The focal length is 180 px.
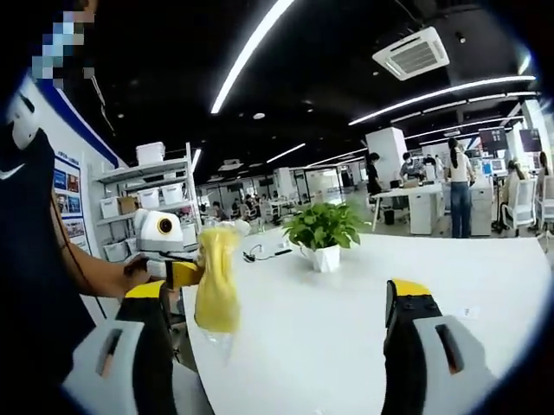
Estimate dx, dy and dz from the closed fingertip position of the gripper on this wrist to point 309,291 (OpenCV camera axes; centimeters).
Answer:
(11.2, 29.1, 53.1)

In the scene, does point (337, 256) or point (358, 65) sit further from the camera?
point (358, 65)

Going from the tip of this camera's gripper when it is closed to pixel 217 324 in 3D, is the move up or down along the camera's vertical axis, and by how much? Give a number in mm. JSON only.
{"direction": "down", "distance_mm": 32}

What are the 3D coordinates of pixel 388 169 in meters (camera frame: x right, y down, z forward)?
(3.223, -1.047, 4.592)

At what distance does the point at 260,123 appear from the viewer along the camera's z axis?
3.711m

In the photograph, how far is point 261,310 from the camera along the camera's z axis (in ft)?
1.902

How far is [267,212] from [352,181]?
299.5 centimetres

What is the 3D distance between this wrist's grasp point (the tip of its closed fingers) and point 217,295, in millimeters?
57

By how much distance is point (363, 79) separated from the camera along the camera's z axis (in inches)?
87.76

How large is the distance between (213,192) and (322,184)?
3.558 meters

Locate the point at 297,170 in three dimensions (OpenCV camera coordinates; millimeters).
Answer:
(630, -1121, 5941)

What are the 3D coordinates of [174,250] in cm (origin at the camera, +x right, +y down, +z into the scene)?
(-16.0, 7.0, 24.3)

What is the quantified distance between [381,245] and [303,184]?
5.016 m

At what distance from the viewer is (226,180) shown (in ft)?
19.302

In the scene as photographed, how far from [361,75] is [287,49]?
1.307 metres

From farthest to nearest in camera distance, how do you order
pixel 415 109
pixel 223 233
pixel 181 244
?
pixel 415 109 > pixel 181 244 > pixel 223 233

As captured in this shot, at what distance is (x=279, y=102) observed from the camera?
9.672ft

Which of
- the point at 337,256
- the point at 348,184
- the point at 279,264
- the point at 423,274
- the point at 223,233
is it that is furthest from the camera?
the point at 348,184

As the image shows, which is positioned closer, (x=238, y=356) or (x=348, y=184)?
(x=238, y=356)

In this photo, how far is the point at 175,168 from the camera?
88.43 inches

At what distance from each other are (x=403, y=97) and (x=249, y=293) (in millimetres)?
4154

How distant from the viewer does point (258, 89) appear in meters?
2.464

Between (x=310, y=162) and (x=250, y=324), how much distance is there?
226.13 inches

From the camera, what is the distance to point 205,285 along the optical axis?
0.372 feet

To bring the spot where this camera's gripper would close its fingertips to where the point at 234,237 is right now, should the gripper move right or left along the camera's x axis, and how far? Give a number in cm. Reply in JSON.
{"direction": "left", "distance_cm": 4.2}

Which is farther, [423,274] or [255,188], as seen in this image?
[255,188]

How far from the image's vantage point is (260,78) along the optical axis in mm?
2172
